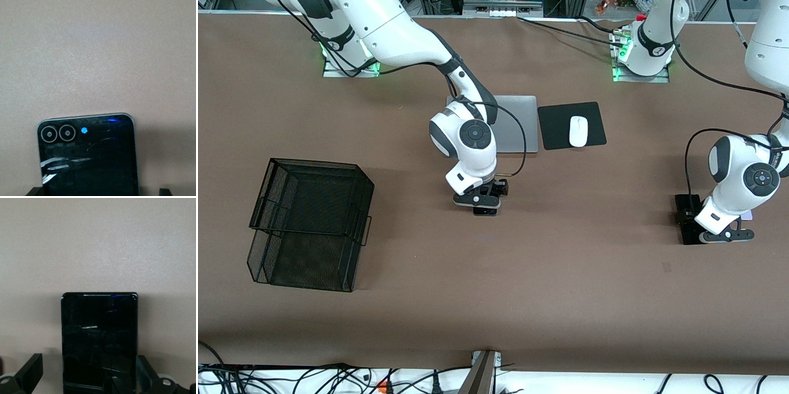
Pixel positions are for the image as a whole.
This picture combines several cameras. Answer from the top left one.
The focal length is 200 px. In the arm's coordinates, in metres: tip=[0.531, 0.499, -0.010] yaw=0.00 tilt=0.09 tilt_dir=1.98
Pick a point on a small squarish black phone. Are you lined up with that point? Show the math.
Small squarish black phone: at (88, 169)
Going straight down, the gripper lands at: (103, 193)
Gap right in the picture ≈ -0.009 m
Gap up in the picture ≈ 0.026 m
Picture right, in the arm's axes = (cos(yaw), sin(yaw)) = (cos(0.00), sin(0.00)) = (1.000, 0.000)
Picture up, in the arm's axes = (-sin(yaw), cos(yaw)) = (0.000, 1.000)
Move = gap right * picture right + gap up * picture up = -0.009 * (1.000, 0.000) + 0.026 * (0.000, 1.000) = (-0.009, 0.026) m
Goal = tip + move = (0.531, 0.499) + (-0.009, 0.026) = (0.522, 0.525) m
Distance to move = sqrt((-0.009)^2 + 0.026^2) = 0.028 m
Lined up (within 0.02 m)? 0.028 >= 0.02, so no
